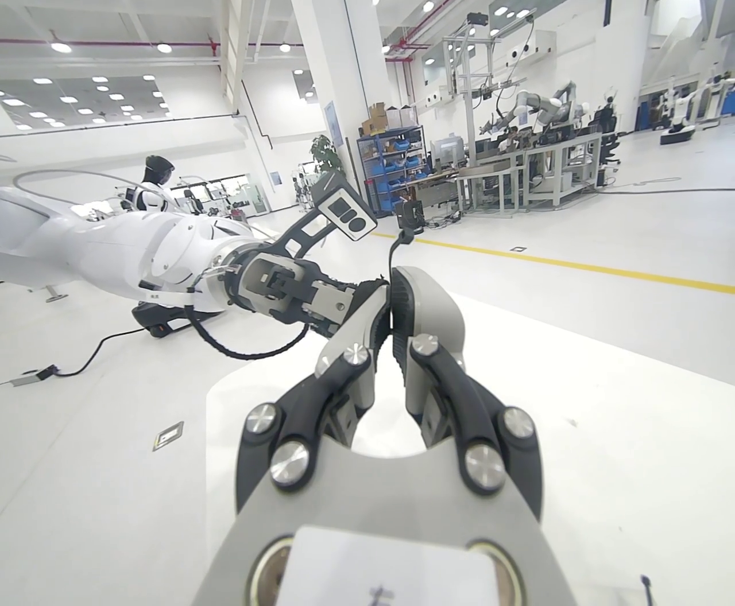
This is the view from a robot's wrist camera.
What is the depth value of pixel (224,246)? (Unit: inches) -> Pixel (224,246) sits about 10 inches away.
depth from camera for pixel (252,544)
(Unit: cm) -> 5 centimetres, roughly.
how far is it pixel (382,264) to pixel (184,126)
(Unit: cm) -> The distance is about 621 centimetres.
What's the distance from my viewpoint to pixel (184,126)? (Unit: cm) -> I'd say 572 centimetres.
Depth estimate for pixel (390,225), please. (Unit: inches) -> Pixel (390,225) sits about 179 inches away.
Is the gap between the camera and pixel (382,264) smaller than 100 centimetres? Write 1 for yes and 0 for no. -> 0
